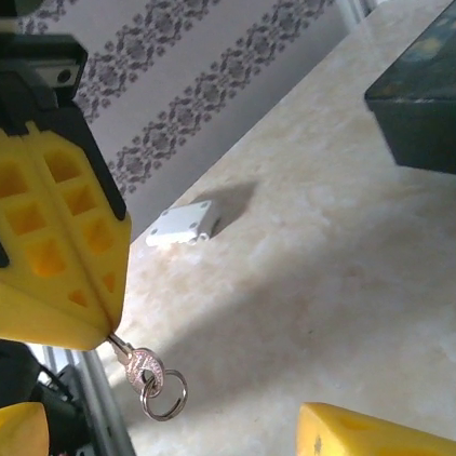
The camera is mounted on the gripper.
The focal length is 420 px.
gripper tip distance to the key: 32 millimetres
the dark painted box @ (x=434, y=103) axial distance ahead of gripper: 286 millimetres
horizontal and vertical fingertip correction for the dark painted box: Right 208 millimetres and up 39 millimetres
